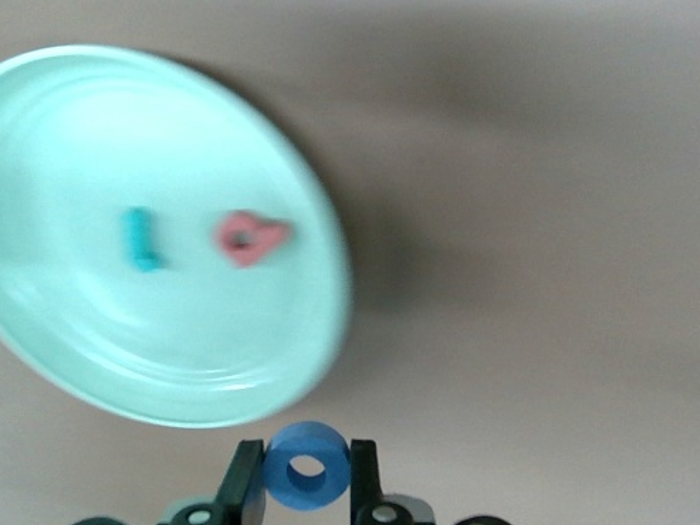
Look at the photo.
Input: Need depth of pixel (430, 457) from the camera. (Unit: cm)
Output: 31.6 cm
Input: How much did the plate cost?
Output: I can't tell the plate's price from a photo.
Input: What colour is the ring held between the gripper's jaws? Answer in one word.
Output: Blue
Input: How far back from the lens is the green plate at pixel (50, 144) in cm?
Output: 24.8 cm
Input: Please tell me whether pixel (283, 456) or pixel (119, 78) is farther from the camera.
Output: pixel (119, 78)
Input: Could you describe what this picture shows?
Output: A gripper holds a ring-shaped object near a round plate with two small objects on it, all above a plain greyish surface.
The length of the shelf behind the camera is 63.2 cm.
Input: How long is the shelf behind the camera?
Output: The shelf behind the camera is 63.2 cm long.
